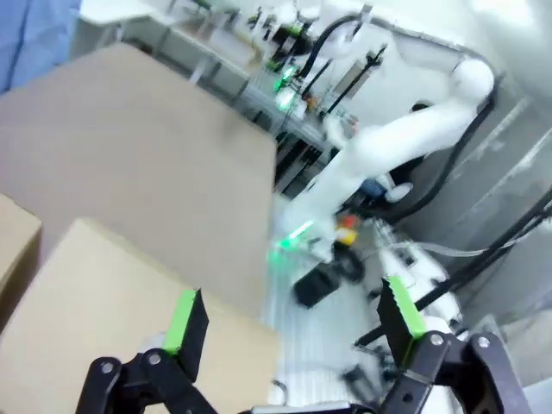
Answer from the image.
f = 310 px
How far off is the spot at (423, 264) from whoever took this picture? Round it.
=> 48in
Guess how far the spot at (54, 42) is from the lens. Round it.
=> 19in
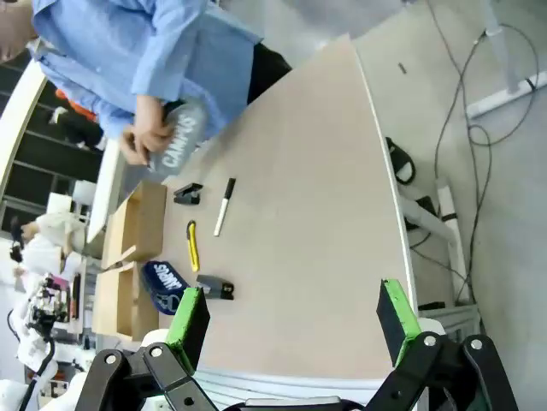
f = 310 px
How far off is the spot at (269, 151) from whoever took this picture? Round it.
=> 25in
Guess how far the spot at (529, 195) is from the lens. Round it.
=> 34in
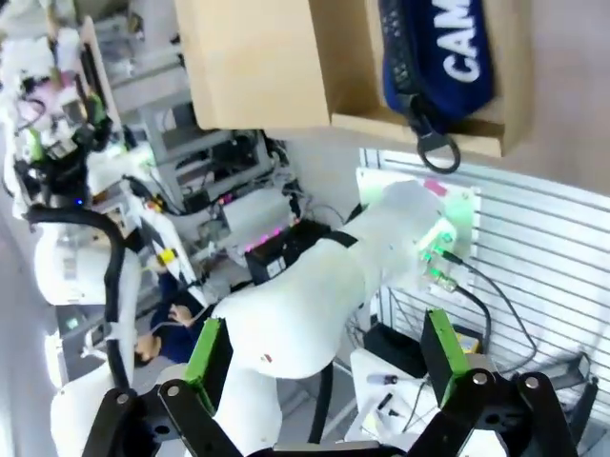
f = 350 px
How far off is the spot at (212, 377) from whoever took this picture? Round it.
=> 5in
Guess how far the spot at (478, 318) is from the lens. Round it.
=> 23in
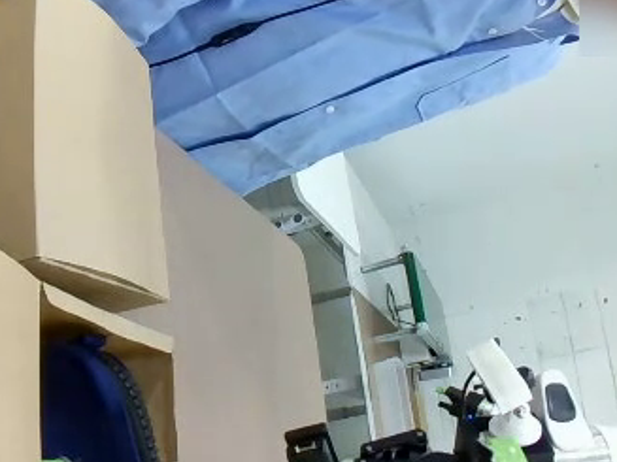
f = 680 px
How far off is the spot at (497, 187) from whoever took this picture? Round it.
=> 157in
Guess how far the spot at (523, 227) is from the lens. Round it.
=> 154in
